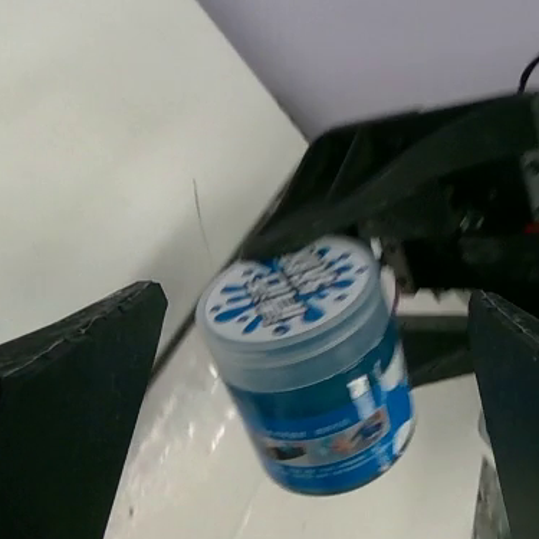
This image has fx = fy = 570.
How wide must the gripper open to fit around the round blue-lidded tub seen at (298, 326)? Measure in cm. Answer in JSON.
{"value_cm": 6.1}
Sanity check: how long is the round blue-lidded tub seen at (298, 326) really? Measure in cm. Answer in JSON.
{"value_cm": 8.7}
